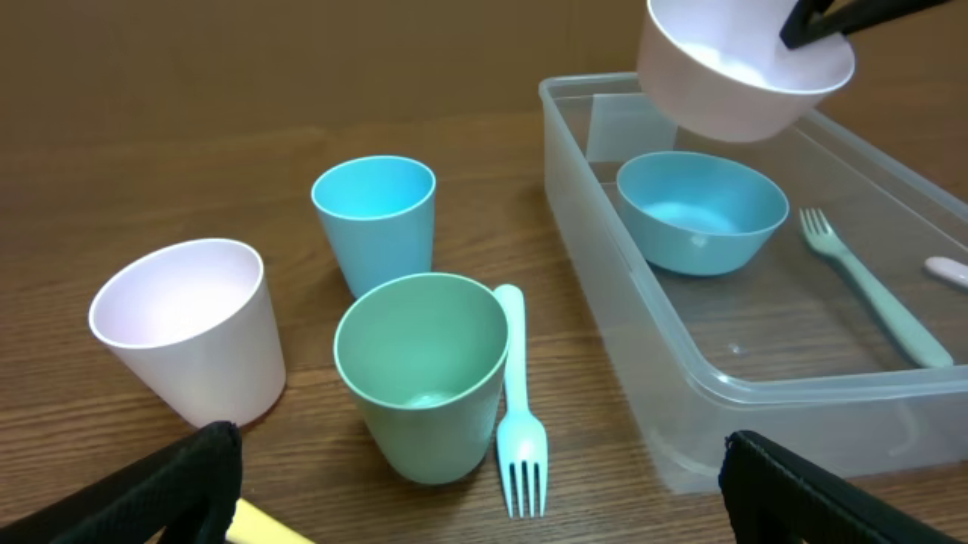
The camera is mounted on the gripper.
**Question:** Suppose the container at <753, 349> and a cup placed at the exact middle of the image trade positions. Which way does the container at <753, 349> travel, left or right?
**Answer:** Left.

**Question:** If the teal bowl at <704, 209> were dragged vertically to the bottom of the photo, would the bottom-right quarter contain it?
**Answer:** Yes.

